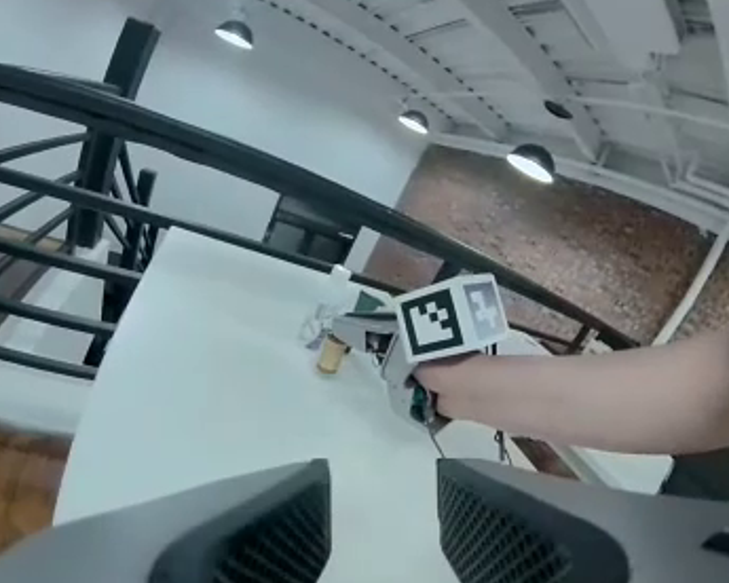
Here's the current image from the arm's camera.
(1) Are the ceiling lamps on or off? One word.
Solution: On
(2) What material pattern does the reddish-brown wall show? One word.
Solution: Brick
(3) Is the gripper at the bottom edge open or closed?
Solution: It is open.
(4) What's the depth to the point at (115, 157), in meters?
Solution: 1.40 metres.
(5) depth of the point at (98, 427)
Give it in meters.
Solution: The camera is 0.22 metres from the point at (98, 427).
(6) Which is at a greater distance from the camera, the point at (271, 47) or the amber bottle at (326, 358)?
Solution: Looks like the point at (271, 47).
